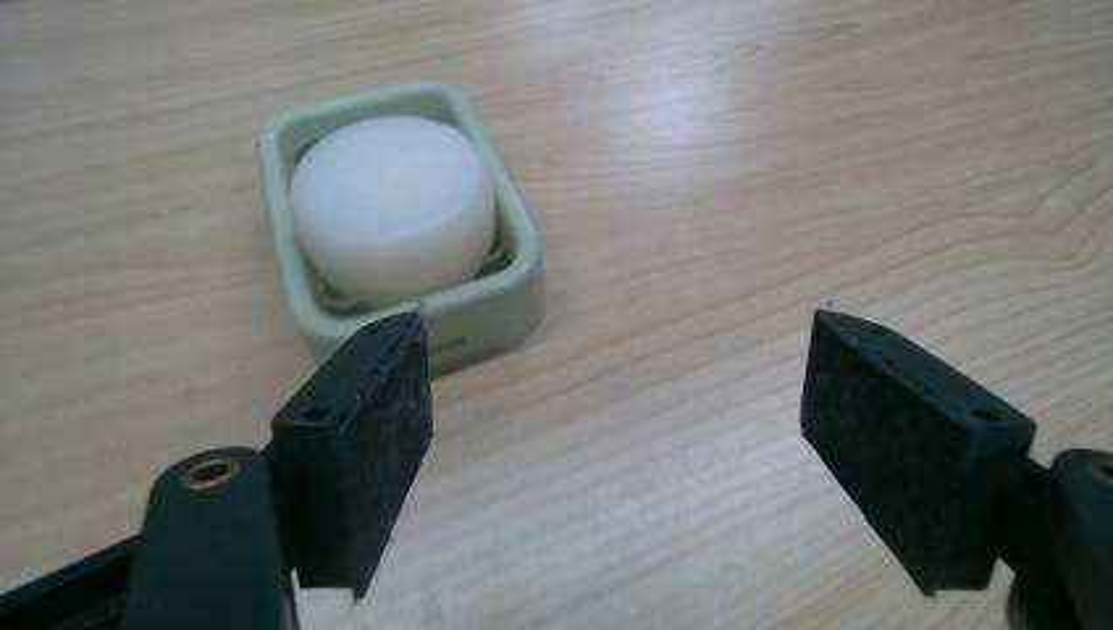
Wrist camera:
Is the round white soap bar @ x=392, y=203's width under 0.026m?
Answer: No.
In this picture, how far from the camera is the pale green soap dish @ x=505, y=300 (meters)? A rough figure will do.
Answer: 0.19m from the camera.
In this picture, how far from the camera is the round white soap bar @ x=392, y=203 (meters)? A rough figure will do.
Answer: Roughly 0.17m.
